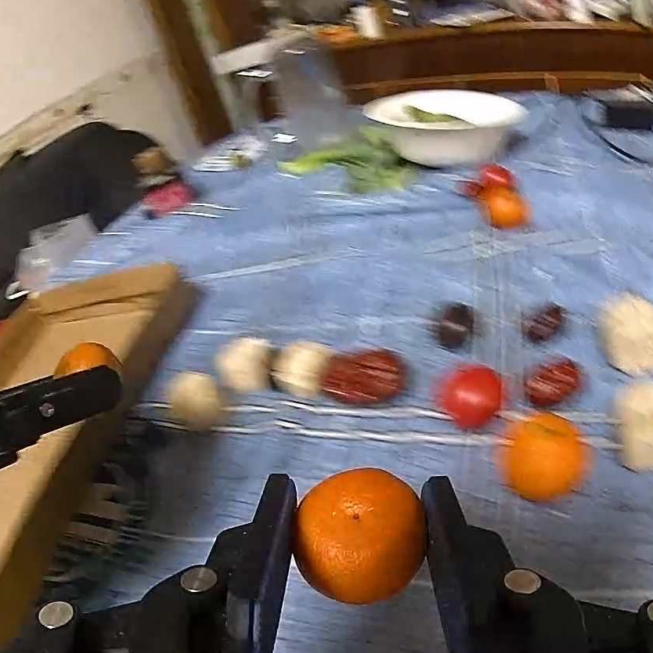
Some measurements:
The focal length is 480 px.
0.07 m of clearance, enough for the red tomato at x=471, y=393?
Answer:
Yes.
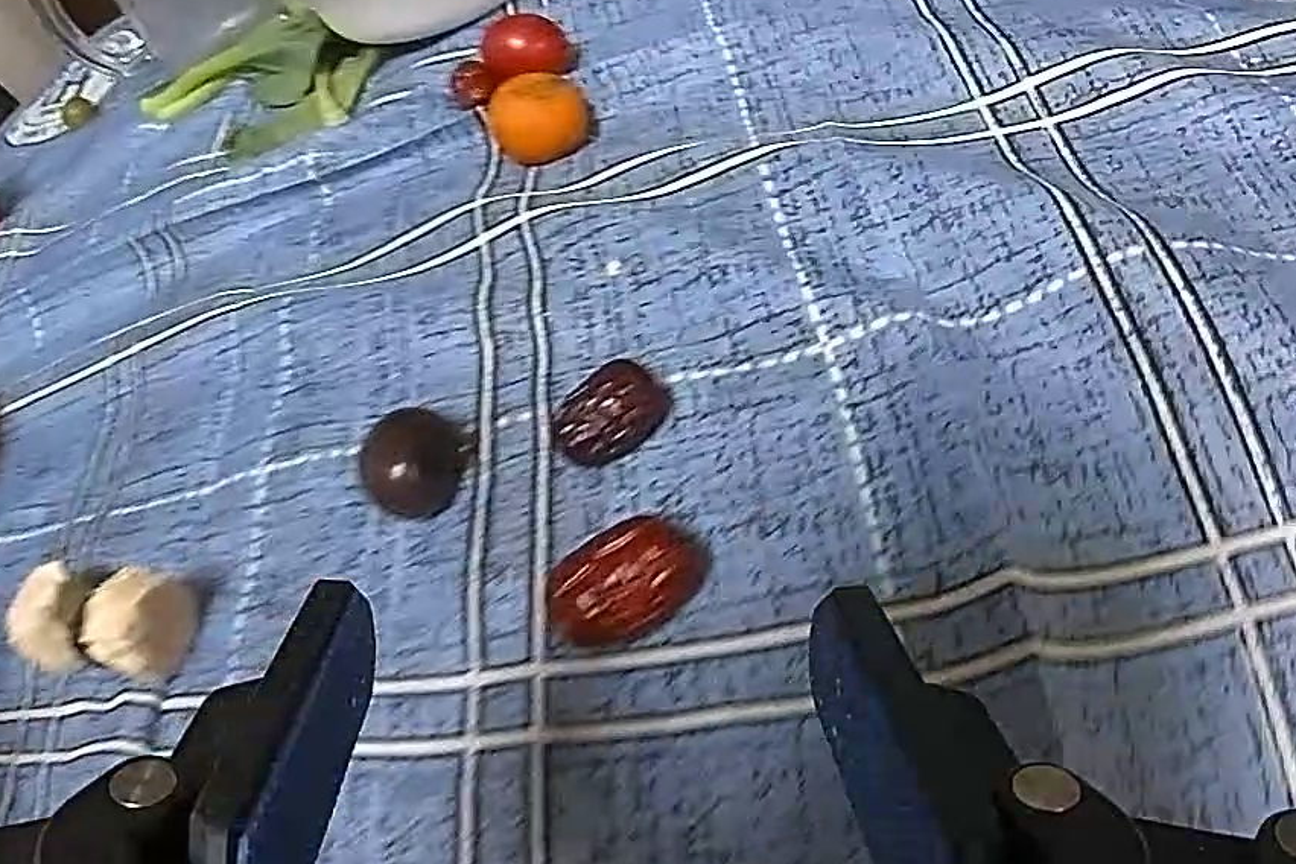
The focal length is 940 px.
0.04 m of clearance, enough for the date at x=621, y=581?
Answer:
Yes.
